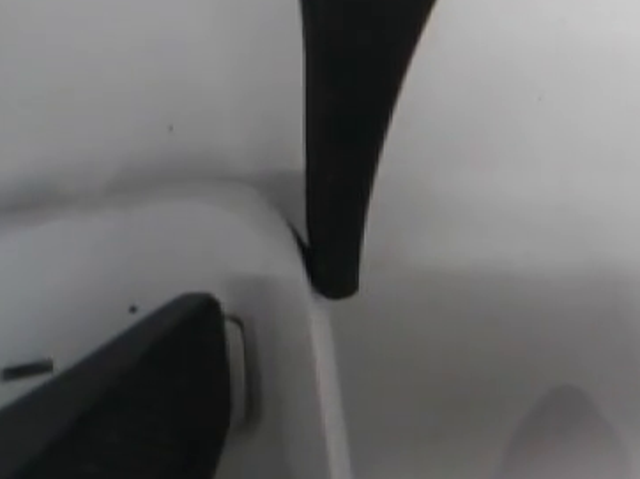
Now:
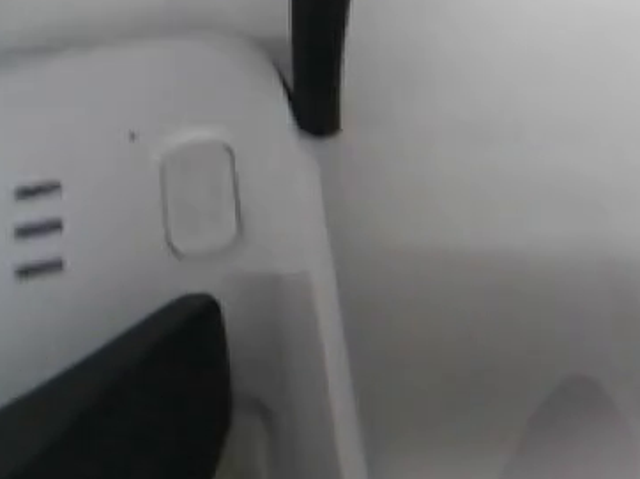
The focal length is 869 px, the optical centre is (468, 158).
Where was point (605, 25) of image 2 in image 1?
[628, 147]
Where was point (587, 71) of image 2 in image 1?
[611, 197]
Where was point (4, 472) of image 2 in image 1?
on the gripper
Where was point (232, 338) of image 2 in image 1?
on the gripper
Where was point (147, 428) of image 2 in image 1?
on the gripper
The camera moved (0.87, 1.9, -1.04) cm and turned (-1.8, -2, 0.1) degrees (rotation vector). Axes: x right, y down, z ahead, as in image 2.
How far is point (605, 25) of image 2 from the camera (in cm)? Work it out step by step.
Match in image 1: (628, 147)
Lens distortion: small
With the camera's turn undone = (628, 147) rotated by (1.8, 2, -0.1) degrees = (660, 119)
Shift in y = 119 - 25 = 94 px
Pixels from centre = 119 - 158 = -39 px
Depth = (focal length * move down - pixels from centre * move ahead) / shift = (869 * 1.9 - (-39) * (-1.04)) / 94 = (1651.1 - 40.56) / 94 = 1610.54 / 94 = 17.1 cm
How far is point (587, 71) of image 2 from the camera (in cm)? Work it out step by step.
Match in image 1: (611, 197)
Lens distortion: small
With the camera's turn undone = (611, 197) rotated by (1.8, 2, -0.1) degrees = (642, 170)
Shift in y = 170 - 71 = 99 px
Pixels from centre = 170 - 158 = 12 px
Depth = (focal length * move down - pixels from centre * move ahead) / shift = (869 * 1.9 - 12 * (-1.04)) / 99 = (1651.1 - (-12.48)) / 99 = 1663.58 / 99 = 16.8 cm
